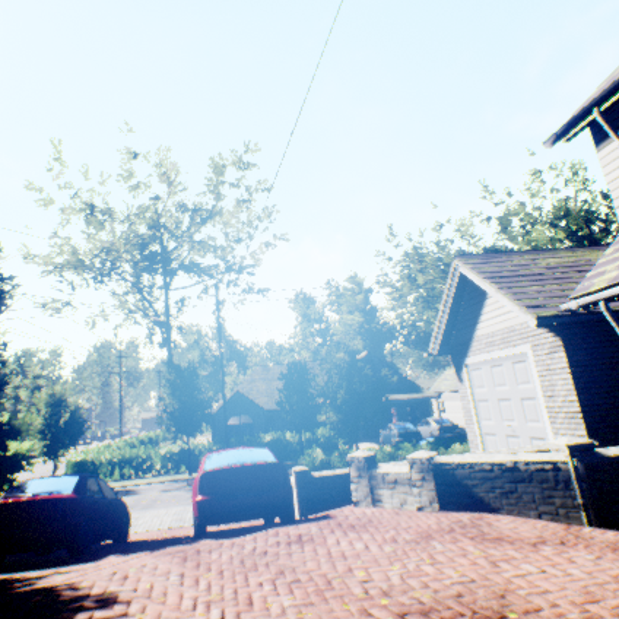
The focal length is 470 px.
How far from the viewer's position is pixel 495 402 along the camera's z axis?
541 inches

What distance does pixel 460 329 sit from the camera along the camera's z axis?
15067 mm

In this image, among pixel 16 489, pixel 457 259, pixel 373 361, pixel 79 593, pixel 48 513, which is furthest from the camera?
pixel 373 361

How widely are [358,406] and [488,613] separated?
16.2 metres

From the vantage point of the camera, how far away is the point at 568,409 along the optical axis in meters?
10.9

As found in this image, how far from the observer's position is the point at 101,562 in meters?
7.95

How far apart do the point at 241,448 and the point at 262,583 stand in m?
4.53

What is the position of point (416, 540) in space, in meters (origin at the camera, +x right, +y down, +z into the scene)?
(1.41, 3.09, 6.75)

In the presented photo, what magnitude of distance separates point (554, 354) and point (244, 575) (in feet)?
27.5

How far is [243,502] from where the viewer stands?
864cm

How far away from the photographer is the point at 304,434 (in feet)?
109

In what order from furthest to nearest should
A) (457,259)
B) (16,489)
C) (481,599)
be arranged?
(457,259) → (16,489) → (481,599)

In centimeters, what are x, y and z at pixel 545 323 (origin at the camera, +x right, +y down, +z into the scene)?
(492, 24, 1039)

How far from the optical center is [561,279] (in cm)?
1236

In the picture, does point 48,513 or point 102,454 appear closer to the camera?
point 48,513

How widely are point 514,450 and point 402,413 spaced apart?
3601cm

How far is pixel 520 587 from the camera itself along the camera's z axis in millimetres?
5176

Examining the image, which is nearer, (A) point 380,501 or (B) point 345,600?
(B) point 345,600

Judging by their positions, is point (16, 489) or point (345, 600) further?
point (16, 489)

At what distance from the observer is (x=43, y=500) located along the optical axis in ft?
28.7

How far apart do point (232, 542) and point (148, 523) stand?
11602mm

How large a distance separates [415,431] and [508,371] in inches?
855

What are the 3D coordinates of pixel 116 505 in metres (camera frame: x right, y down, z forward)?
(-4.71, 4.70, 11.36)
